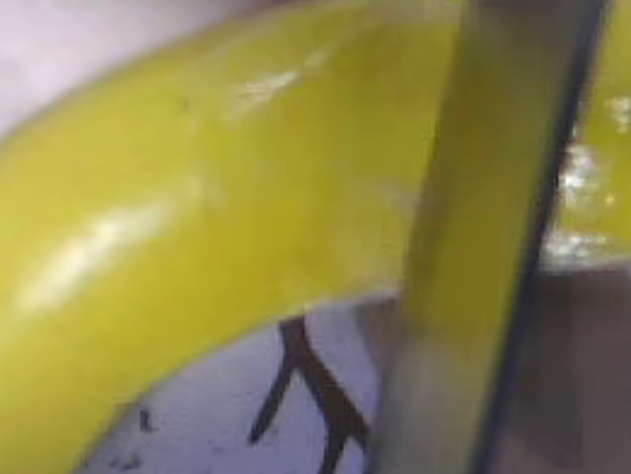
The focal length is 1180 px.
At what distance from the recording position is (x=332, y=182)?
0.13 m

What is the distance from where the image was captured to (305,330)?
0.529ft

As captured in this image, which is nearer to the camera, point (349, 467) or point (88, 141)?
point (88, 141)

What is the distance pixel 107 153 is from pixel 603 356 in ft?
0.26

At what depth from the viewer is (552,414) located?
16.6 centimetres

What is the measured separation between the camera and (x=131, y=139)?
126 millimetres

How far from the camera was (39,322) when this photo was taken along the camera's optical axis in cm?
12.9

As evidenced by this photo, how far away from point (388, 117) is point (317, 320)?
4.1cm

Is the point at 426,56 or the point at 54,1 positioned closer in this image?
the point at 426,56

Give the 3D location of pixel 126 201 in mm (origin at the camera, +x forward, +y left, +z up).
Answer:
(126, 20, 4)

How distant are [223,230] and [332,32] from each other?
0.079ft

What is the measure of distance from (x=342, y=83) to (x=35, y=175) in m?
0.03

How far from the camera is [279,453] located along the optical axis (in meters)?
0.17

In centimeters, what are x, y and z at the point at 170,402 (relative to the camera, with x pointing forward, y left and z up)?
(16.3, 2.0, -2.3)

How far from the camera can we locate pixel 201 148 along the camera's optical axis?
0.13 m

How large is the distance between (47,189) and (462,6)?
0.05m

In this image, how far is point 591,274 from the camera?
0.534 feet

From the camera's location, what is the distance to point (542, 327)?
16.4cm

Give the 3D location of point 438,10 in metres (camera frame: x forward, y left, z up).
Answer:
(0.129, -0.013, 0.024)

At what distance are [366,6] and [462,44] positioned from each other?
0.46 inches

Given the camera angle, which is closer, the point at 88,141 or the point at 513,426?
the point at 88,141
